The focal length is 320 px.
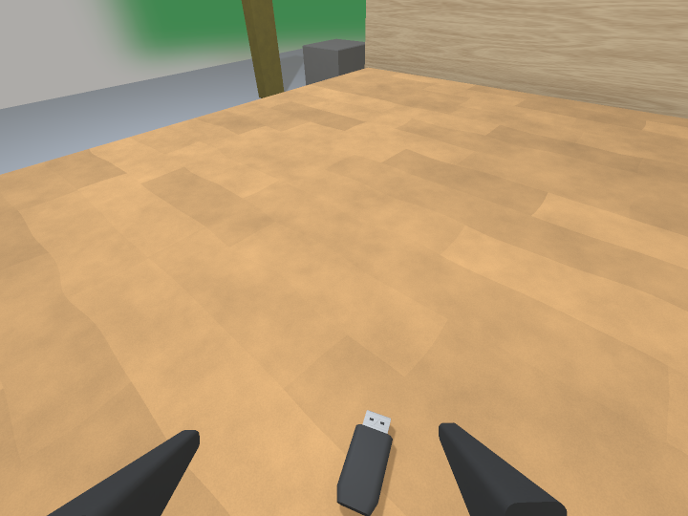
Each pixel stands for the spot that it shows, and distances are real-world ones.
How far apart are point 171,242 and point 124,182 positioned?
16.6 cm

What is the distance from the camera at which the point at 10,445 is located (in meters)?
0.18

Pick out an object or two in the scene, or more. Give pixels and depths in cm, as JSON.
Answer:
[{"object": "plug", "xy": [365, 464], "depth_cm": 16.0}]

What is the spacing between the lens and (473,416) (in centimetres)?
18.4

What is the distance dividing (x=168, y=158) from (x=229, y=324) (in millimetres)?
335

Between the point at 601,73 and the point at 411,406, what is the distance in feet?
2.32

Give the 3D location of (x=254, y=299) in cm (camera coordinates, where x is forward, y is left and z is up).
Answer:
(25.3, 7.1, -3.3)

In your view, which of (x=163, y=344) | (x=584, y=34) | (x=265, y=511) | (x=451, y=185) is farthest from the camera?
(x=584, y=34)

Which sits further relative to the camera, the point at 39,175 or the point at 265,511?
the point at 39,175

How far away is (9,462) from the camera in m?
0.17

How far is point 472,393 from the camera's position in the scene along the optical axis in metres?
0.19

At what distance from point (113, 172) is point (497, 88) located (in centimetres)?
73.5

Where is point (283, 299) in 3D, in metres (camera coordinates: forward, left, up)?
(0.253, 0.048, -0.033)

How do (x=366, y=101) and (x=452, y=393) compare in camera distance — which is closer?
(x=452, y=393)

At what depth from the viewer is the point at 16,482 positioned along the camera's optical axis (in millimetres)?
164

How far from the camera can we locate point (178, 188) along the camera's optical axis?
389 millimetres

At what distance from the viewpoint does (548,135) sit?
19.34 inches

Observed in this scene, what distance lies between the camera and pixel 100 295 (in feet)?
0.85
